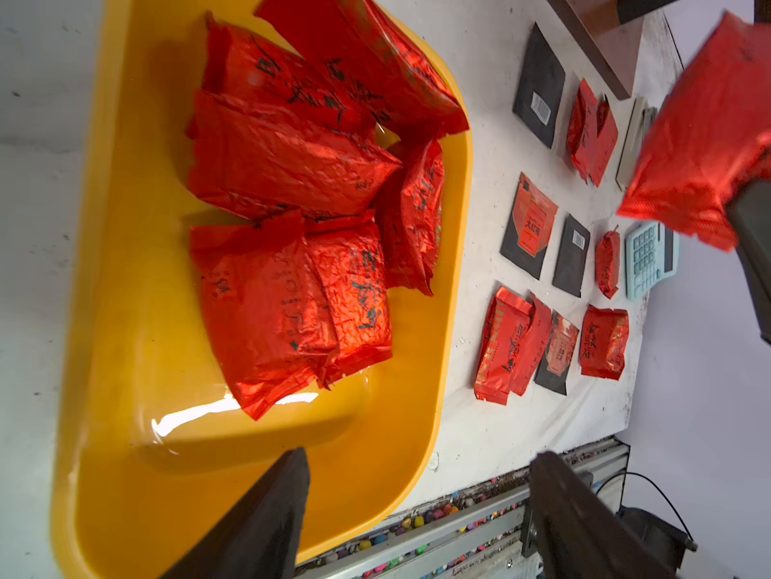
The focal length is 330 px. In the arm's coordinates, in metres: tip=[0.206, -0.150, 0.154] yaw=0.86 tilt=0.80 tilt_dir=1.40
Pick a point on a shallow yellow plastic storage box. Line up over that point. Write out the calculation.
Shallow yellow plastic storage box: pixel (120, 300)
Going straight down, the gripper lands at: (291, 371)
Error right in the picture ~ -0.066 m
Error up in the picture ~ 0.040 m
Picture right, in the arm's axes = (cos(yaw), sin(yaw)) = (cos(0.86), sin(0.86)) = (0.652, 0.758)
Picture up, in the arm's axes = (-sin(yaw), cos(yaw)) = (-0.758, 0.652)
Move = error right * picture right + error up * picture up = -0.066 * (0.652, 0.758) + 0.040 * (-0.758, 0.652) = (-0.073, -0.024) m
Target = tip + move = (0.206, -0.150) + (-0.073, -0.024) = (0.133, -0.174) m
Length of the move = sqrt((-0.073)**2 + (-0.024)**2) = 0.077 m
Already lined up (within 0.02 m)? 0.077 >= 0.02, so no
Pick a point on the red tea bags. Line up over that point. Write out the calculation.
Red tea bags: pixel (279, 165)
Going straight down, the gripper lands at: (291, 371)
Error right in the picture ~ -0.008 m
Error up in the picture ~ 0.096 m
Picture right, in the arm's axes = (cos(yaw), sin(yaw)) = (cos(0.86), sin(0.86)) = (0.652, 0.758)
Picture up, in the arm's axes = (-sin(yaw), cos(yaw)) = (-0.758, 0.652)
Move = error right * picture right + error up * picture up = -0.008 * (0.652, 0.758) + 0.096 * (-0.758, 0.652) = (-0.078, 0.057) m
Target = tip + move = (0.206, -0.150) + (-0.078, 0.057) = (0.128, -0.093) m
Length of the move = sqrt((-0.078)**2 + 0.057**2) = 0.097 m
Already lined up (within 0.02 m)? 0.097 >= 0.02, so no
